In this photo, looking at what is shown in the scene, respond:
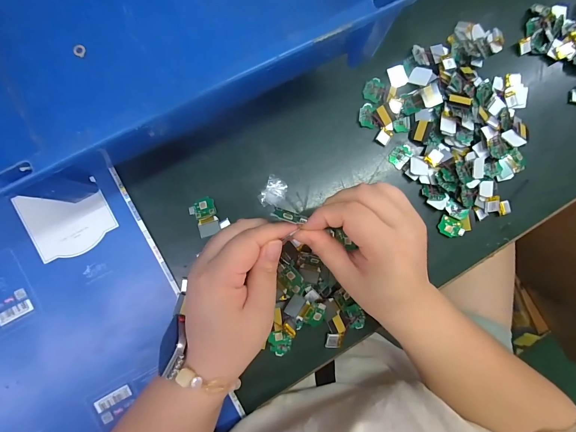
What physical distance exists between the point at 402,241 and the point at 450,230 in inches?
5.85

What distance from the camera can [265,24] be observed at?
0.24 m

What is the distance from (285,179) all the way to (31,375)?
0.31 m

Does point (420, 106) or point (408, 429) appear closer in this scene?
point (408, 429)

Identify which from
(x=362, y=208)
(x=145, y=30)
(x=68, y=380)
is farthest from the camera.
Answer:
(x=68, y=380)

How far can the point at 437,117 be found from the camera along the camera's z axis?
1.024ft

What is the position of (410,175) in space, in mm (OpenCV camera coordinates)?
(130, -43, 313)

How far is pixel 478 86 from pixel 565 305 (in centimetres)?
45.5

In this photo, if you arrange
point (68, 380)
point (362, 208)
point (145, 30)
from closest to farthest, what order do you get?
point (362, 208)
point (145, 30)
point (68, 380)

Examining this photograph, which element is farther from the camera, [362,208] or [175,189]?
[175,189]

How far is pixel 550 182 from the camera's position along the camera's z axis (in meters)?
0.33

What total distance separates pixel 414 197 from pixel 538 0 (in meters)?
0.28

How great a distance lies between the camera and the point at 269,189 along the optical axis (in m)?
0.30

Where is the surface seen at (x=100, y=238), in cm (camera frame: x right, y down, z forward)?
(-18.3, 2.2, 28.8)

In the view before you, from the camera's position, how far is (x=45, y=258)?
28.2cm

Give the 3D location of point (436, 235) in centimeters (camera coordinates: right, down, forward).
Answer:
(16.1, 2.2, 32.0)

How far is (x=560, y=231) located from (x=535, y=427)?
1.092 ft

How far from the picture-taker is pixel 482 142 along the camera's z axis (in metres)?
0.31

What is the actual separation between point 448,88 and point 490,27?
0.334 feet

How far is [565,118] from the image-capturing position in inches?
13.21

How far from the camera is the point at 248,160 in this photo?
304 mm

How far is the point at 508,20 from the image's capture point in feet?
1.11

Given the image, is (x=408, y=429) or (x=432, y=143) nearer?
(x=408, y=429)
